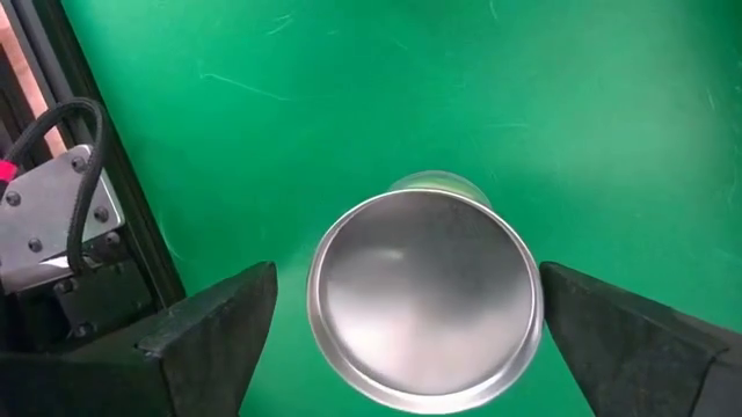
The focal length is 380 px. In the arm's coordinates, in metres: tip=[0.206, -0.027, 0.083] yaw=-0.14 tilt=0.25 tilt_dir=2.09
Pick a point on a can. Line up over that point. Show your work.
Can: at (423, 298)
Going straight down, the gripper lands at: (412, 263)
Error right in the image ~ 0.004 m
Error up in the image ~ -0.012 m
Image right, in the arm's axes = (cos(yaw), sin(yaw)) = (cos(-0.14), sin(-0.14)) = (0.990, -0.140)
Image up, in the arm's axes = (-sin(yaw), cos(yaw)) = (0.140, 0.990)
Move = error right * image right + error up * image up = 0.004 * (0.990, -0.140) + (-0.012) * (0.140, 0.990) = (0.002, -0.012) m
New position = tip + move = (0.206, -0.027) + (0.002, -0.012) = (0.208, -0.039) m
Length of the move = sqrt(0.002**2 + (-0.012)**2) = 0.012 m
Lined up already (within 0.02 m)? 0.012 < 0.02, so yes
